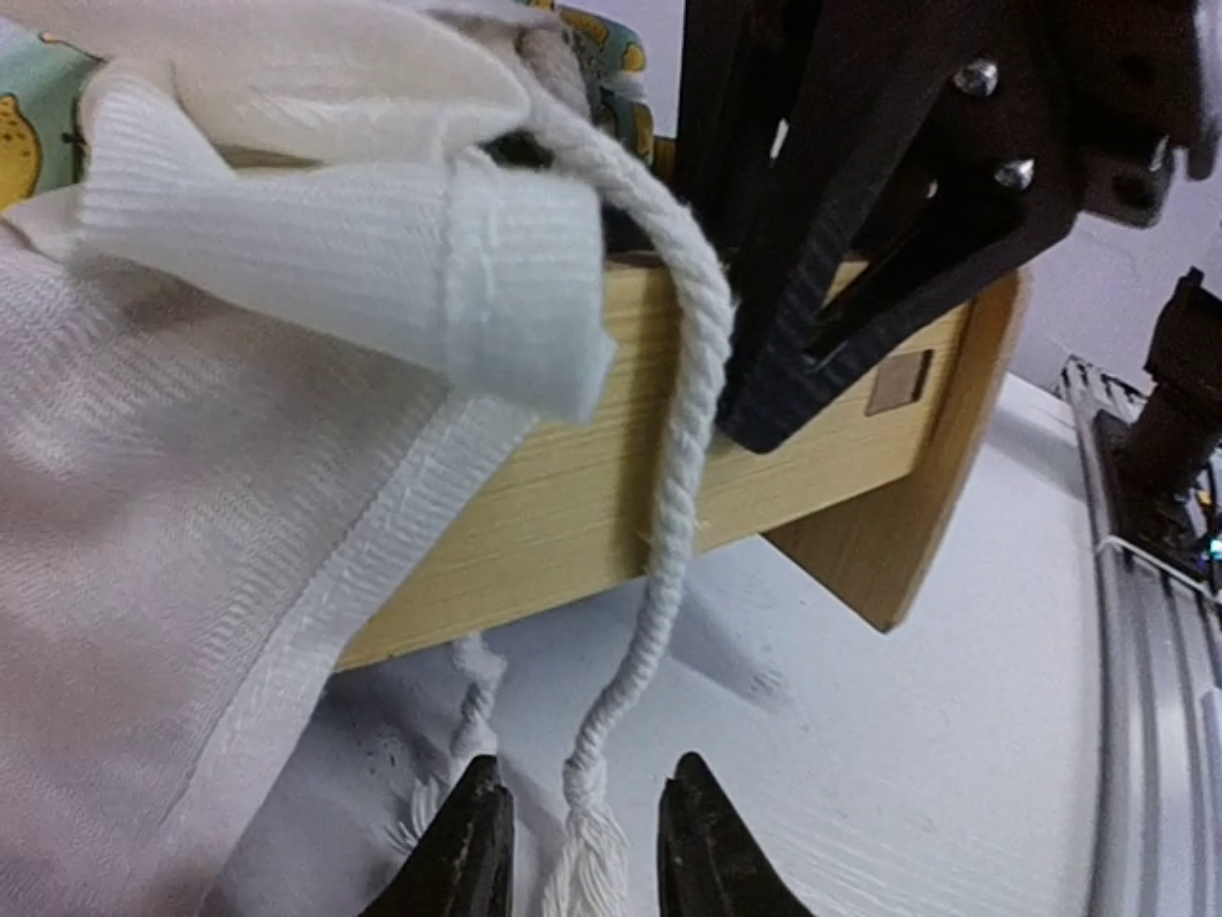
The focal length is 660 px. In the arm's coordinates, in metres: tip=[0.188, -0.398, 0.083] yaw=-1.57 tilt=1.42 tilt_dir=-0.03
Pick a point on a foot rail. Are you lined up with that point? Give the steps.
Foot rail: pixel (573, 478)
Where the gripper would land, going straight down: (536, 905)
Error right in the image ≈ -0.010 m, ignoring height (the point only appears right of the landing spot because of the viewpoint)
Error up in the image ≈ 0.022 m
Image right, in the arm's axes = (cos(yaw), sin(yaw)) = (cos(-1.57), sin(-1.57)) = (0.001, -1.000)
Image up, in the arm's axes = (-sin(yaw), cos(yaw)) = (1.000, 0.001)
Move = error right * image right + error up * image up = -0.010 * (0.001, -1.000) + 0.022 * (1.000, 0.001) = (0.022, 0.010) m
New position = tip + move = (0.188, -0.398) + (0.022, 0.010) = (0.210, -0.388) m
Length of the move = sqrt(0.022^2 + 0.010^2) = 0.024 m
Lined up (within 0.02 m)? 0.024 >= 0.02, so no
